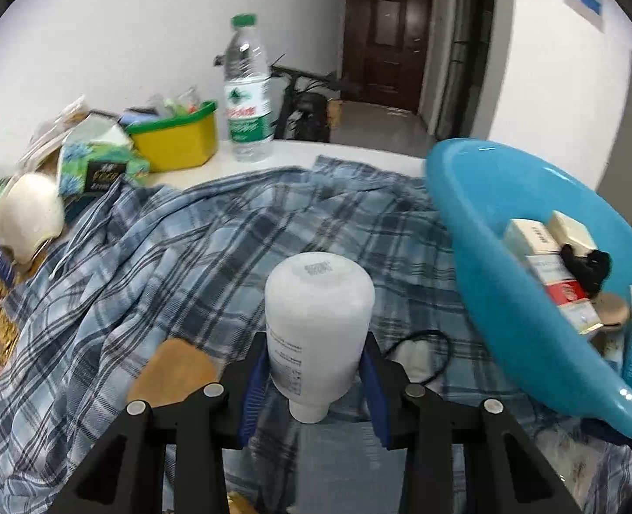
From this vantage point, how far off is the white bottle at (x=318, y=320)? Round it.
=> About 8 cm.
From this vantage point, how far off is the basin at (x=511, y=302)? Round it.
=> About 9 cm.
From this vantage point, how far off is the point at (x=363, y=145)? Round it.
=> About 234 cm.
